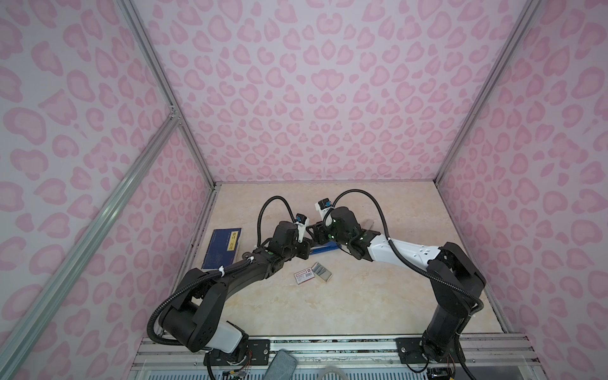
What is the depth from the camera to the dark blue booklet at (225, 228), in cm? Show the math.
Edges: (213, 229), (237, 228)
Actual span ≈ 10.6 cm
Span in the image = √((237 - 213)² + (229 - 228)²) = 24 px
Focal length ≈ 240 px
Depth = focal length × actual span / span in the image = 240 × 10.6 / 24 = 106.0 cm
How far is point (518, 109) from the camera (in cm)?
79.4
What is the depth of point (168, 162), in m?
0.920
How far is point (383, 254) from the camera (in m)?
0.616
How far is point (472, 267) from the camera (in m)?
0.499
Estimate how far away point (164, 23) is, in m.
0.742
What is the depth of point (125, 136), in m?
0.715
